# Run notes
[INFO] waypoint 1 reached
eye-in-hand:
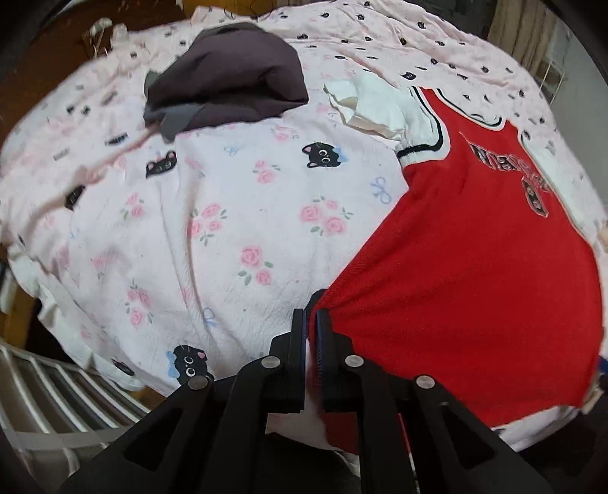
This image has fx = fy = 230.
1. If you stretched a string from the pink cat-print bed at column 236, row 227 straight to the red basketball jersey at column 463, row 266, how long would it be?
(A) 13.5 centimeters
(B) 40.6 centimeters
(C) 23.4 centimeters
(A) 13.5 centimeters
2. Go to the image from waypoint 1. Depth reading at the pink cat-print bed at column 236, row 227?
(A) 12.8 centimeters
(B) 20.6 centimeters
(A) 12.8 centimeters
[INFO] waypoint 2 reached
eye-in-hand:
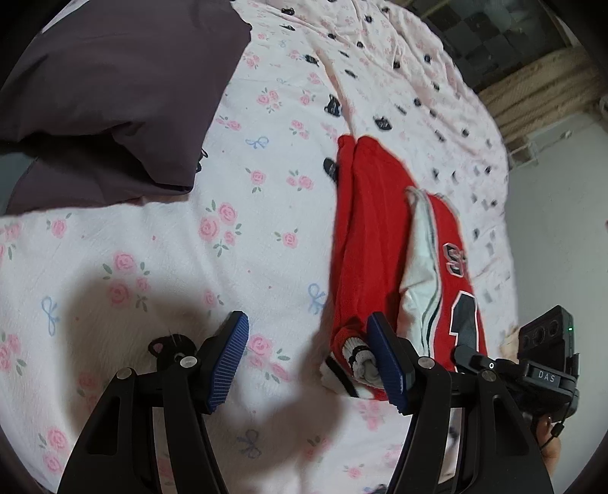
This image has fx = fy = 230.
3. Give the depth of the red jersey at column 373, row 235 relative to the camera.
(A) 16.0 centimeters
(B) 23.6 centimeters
(A) 16.0 centimeters
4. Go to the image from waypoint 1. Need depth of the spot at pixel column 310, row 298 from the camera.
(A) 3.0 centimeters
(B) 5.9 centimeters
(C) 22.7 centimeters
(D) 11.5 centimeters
(D) 11.5 centimeters
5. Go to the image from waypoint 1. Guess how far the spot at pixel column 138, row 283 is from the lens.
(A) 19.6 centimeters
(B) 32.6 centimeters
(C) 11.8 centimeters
(C) 11.8 centimeters
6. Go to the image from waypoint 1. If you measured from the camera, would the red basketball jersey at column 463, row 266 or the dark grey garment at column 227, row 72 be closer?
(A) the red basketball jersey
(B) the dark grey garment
(A) the red basketball jersey
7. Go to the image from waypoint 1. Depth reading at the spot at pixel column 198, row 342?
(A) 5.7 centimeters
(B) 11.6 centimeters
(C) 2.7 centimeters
(B) 11.6 centimeters
